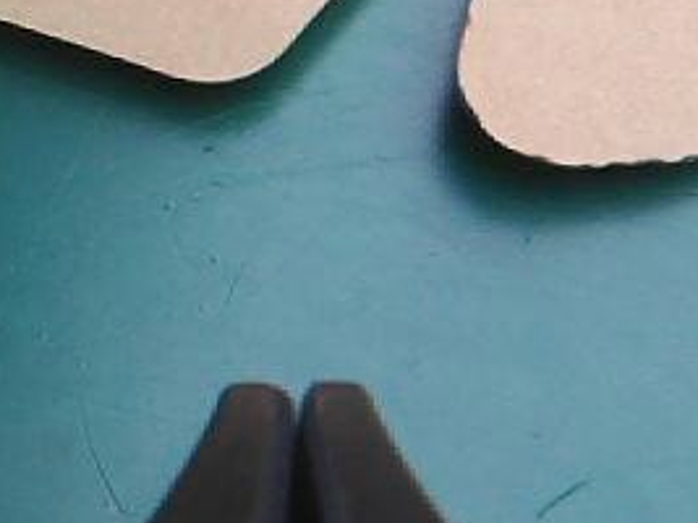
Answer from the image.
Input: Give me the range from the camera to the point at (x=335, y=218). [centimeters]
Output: 25.3 centimeters
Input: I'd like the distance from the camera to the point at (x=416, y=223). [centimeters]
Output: 25.4 centimeters
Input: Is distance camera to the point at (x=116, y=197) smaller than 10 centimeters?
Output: no
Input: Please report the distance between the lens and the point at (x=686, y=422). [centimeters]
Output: 24.2 centimeters
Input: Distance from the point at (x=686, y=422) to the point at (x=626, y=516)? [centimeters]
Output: 2.1 centimeters
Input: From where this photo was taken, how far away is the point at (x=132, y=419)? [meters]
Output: 0.237 meters
